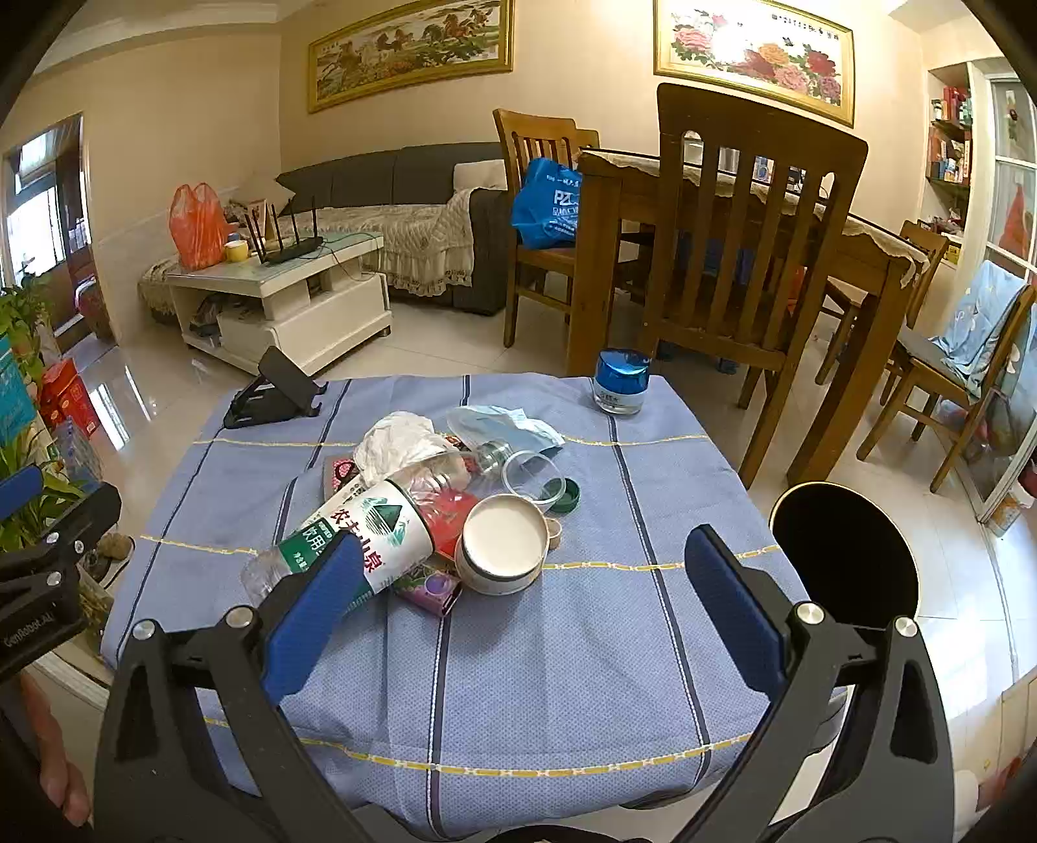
The location of the small pink box at (428, 587): how do I move the face mask at (506, 425) there, using the camera's left/right, up/down and forward/back?
5.3 centimeters to the left, 11.5 centimeters down and 8.7 centimeters back
When the blue-lidded jar is moved over to the small pink box at (428, 587), does it end up farther from the camera or closer to it?
closer
The blue-lidded jar doesn't move. Which way, right or left, does the small pink box at (428, 587) need to travel in the image to reach it?
right
